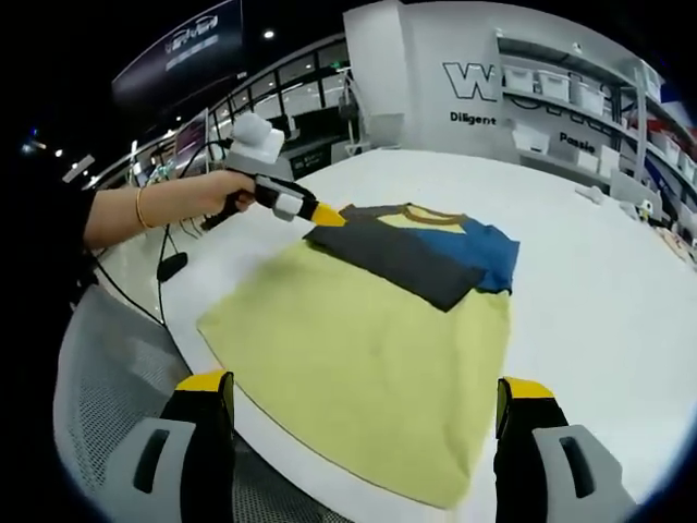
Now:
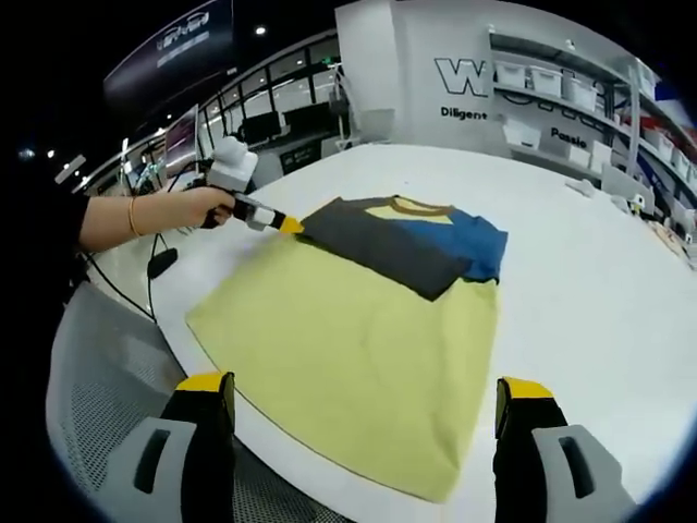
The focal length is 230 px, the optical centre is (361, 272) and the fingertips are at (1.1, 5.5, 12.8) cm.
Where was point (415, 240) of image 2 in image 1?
[428, 249]
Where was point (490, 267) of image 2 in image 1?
[503, 278]
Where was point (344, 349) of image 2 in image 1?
[357, 358]
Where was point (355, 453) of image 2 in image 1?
[365, 461]
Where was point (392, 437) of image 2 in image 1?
[404, 446]
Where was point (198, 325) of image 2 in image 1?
[210, 330]
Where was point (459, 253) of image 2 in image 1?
[472, 262]
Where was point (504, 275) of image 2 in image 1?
[516, 285]
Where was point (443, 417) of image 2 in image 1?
[455, 427]
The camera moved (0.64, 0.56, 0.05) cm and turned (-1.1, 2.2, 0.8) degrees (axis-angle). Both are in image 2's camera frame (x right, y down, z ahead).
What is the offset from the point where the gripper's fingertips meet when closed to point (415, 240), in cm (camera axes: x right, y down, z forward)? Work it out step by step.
Same point in image 1: (428, 249)
Lens distortion: small
Without the rotation = (428, 249) rotated by (1.1, -2.2, -0.8) degrees = (418, 244)
Shift in y = 244 - 240 = 4 px, too small to triangulate
Estimated depth ≈ 33.7 cm
Right of the camera ≈ 8.1 cm
Down from the camera ≈ -4.9 cm
From the fingertips = (right, down, depth) - fingertips = (8.1, -4.9, 33.7) - (1.1, 5.5, 12.8) = (7.0, -10.4, 20.9) cm
If I closed now, would that point be between the fingertips? no
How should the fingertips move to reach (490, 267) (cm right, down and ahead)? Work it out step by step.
Same point in image 1: (503, 278)
Lens distortion: too large to triangulate
Estimated depth ≈ 26.5 cm
Right of the camera ≈ 16.7 cm
Down from the camera ≈ -0.7 cm
From the fingertips = (right, down, depth) - fingertips = (16.7, -0.7, 26.5) - (1.1, 5.5, 12.8) = (15.6, -6.2, 13.7) cm
If I closed now, would that point be between the fingertips? no
